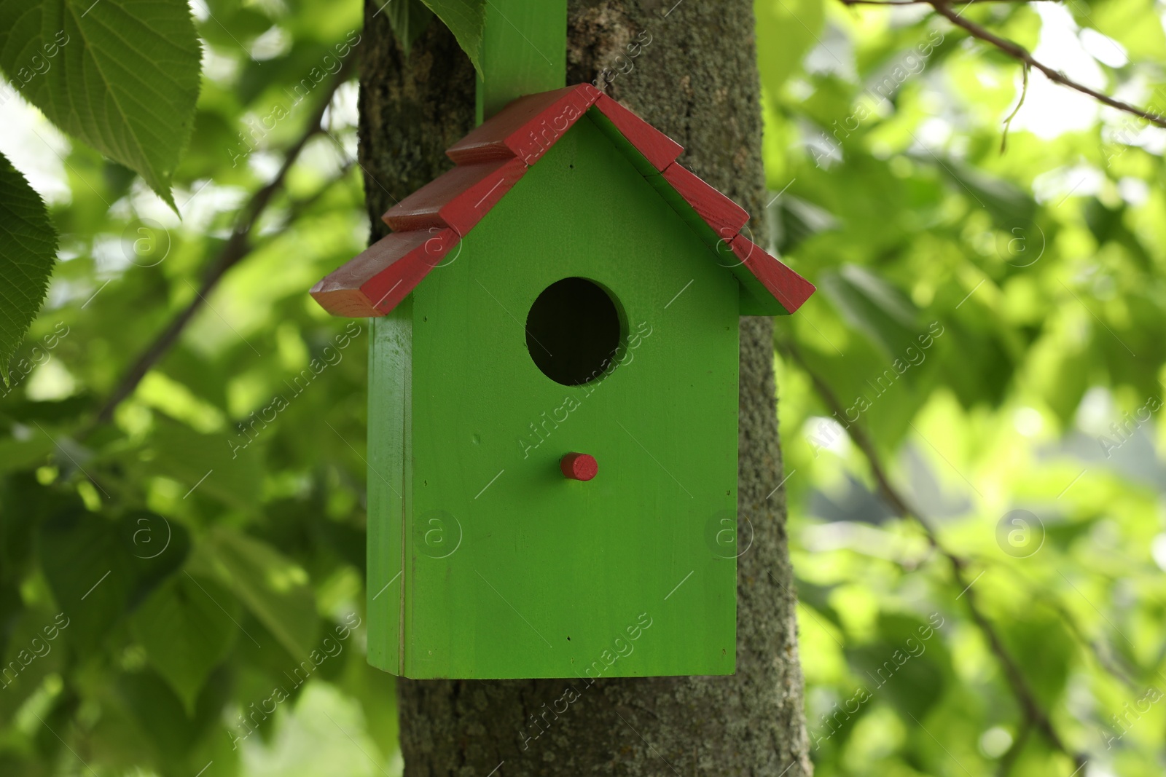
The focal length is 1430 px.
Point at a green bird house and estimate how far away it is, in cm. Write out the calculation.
Position in the image: (559, 402)
Opposite edges: (540, 672), (582, 85)
Span in pixels = √((582 - 540)² + (672 - 85)²) = 589 px
True span ≈ 19.7 cm
Distance from the camera = focal length × true span / span in pixels = 1430 × 19.7 / 589 = 47.8 cm
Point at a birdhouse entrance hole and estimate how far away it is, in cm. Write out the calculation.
Position in the image: (573, 331)
Opposite edges: (565, 384), (581, 279)
Span in pixels = √((581 - 565)² + (384 - 279)²) = 106 px
True span ≈ 4.3 cm
Distance from the camera = focal length × true span / span in pixels = 1430 × 4.3 / 106 = 58.0 cm
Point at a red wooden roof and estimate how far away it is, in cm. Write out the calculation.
Position in the image: (497, 178)
Opposite edges: (312, 290), (734, 203)
Span in pixels = √((734 - 312)² + (290 - 203)²) = 431 px
True span ≈ 14.0 cm
Distance from the camera = focal length × true span / span in pixels = 1430 × 14.0 / 431 = 46.5 cm
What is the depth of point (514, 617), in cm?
46.4
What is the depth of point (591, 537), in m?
0.479
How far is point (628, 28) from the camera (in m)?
0.506
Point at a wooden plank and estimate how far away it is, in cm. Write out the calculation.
Position in the image: (388, 479)
Opposite edges: (384, 668), (398, 308)
Span in pixels = √((398 - 384)² + (668 - 308)²) = 360 px
True span ≈ 12.0 cm
Distance from the camera = focal length × true span / span in pixels = 1430 × 12.0 / 360 = 47.7 cm
